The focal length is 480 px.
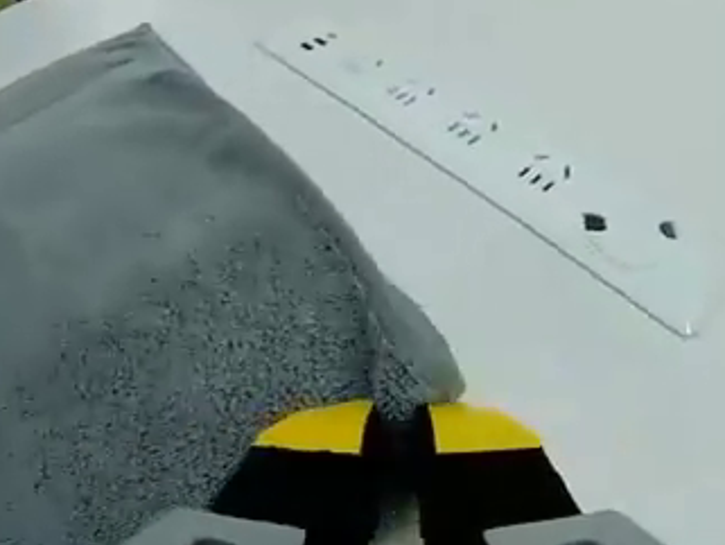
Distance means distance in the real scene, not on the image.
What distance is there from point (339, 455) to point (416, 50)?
25.1 centimetres

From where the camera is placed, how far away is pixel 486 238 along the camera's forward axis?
0.174 meters

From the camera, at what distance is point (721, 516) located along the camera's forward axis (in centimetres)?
10.1

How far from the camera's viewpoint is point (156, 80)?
0.781ft

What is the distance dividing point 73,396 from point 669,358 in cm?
18.9

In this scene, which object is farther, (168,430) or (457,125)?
(457,125)

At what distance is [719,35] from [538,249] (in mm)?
343

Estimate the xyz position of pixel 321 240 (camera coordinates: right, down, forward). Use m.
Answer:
(-0.013, -0.010, 0.148)

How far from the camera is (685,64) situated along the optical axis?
260mm

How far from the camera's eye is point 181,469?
11.1 centimetres

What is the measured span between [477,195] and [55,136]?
218 millimetres

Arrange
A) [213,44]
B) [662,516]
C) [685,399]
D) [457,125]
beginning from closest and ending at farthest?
[662,516], [685,399], [457,125], [213,44]

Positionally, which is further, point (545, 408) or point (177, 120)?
point (177, 120)

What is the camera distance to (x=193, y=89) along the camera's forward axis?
0.228m

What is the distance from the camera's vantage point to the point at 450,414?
0.106 m

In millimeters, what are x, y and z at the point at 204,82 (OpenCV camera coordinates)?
(-89, -102, 240)

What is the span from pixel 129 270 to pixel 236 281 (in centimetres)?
4.1

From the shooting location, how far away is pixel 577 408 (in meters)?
0.132

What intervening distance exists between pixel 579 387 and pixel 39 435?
0.164m

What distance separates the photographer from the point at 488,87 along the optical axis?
0.240m

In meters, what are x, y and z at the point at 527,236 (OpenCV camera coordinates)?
(0.062, -0.013, 0.174)

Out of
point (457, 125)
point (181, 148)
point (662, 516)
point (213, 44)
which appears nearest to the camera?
point (662, 516)

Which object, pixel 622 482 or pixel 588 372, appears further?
pixel 588 372
